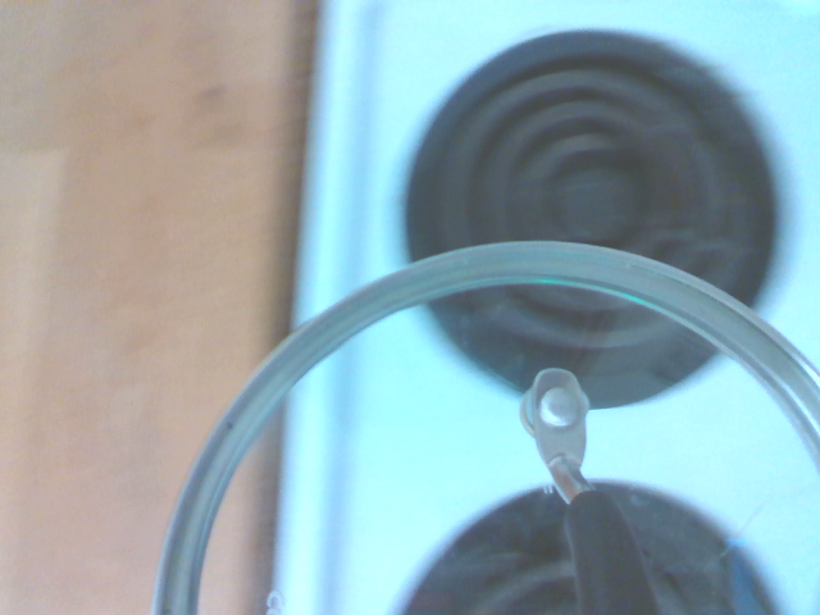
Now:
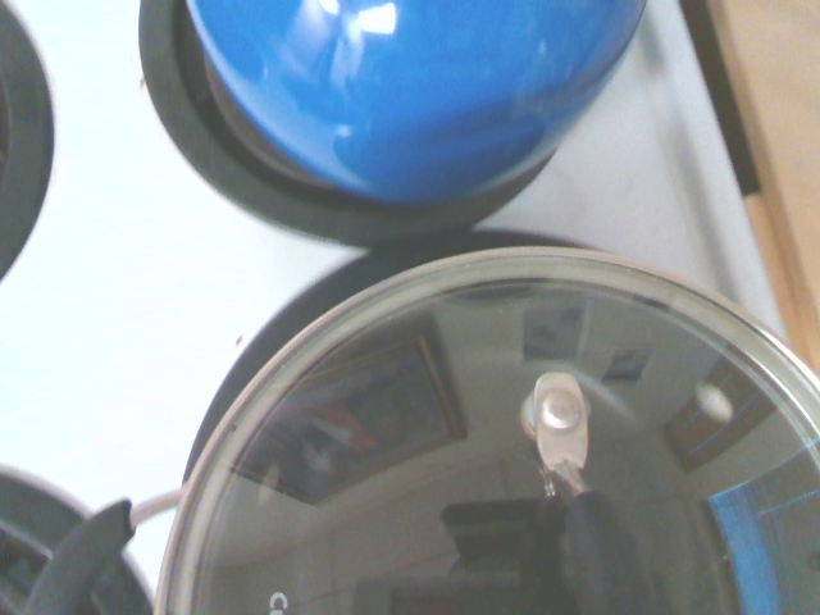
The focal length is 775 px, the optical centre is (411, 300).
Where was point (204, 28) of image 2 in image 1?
out of view
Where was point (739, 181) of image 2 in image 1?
out of view
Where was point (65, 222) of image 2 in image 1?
[783, 306]
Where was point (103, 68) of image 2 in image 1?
out of view
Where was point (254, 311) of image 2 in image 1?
out of view
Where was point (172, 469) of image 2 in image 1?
out of view
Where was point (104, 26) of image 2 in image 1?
out of view
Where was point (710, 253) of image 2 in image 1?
out of view
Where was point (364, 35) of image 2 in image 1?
out of view
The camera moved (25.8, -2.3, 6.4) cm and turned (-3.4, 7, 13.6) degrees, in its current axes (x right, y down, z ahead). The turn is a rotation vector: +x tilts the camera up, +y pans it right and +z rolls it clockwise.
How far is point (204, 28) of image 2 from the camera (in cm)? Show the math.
Match in image 1: out of view, so can't triangulate
Depth by eye ~ 24.6 cm
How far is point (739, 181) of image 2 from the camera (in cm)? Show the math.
Match in image 1: out of view, so can't triangulate
Depth by eye ~ 33.7 cm
